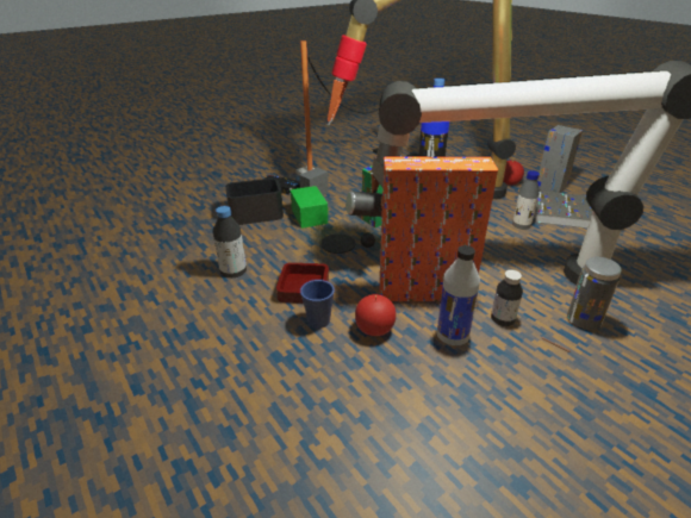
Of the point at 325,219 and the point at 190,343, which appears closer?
the point at 190,343

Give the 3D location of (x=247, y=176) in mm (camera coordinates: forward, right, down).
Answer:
(1589, -332, -277)

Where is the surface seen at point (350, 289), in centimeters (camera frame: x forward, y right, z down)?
(107.9, 1.2, 7.1)

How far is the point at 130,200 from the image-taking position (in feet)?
4.76

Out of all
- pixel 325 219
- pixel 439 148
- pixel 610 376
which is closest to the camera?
pixel 610 376

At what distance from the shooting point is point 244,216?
131.2 cm

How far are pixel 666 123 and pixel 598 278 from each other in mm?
313

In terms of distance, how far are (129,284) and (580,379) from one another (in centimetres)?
97.7

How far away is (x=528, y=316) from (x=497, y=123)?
602 millimetres

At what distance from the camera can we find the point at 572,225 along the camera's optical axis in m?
1.30

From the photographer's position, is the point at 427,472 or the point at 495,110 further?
the point at 495,110

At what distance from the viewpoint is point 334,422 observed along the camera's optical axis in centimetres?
78.8

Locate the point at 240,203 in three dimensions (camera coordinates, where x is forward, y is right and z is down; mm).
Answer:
(1287, -288, -153)

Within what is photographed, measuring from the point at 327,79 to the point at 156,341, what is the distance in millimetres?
2113

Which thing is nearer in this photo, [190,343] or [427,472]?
[427,472]

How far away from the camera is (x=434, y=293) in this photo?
1029 millimetres

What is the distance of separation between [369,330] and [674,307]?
0.67 m

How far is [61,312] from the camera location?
3.355 ft

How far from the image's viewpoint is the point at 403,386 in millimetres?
849

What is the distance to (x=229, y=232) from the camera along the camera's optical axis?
105.5 cm

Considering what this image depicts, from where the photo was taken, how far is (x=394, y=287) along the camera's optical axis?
1022mm

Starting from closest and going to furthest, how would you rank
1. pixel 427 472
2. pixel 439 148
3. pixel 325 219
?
pixel 427 472, pixel 325 219, pixel 439 148

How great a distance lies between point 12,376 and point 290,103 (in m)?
1.76
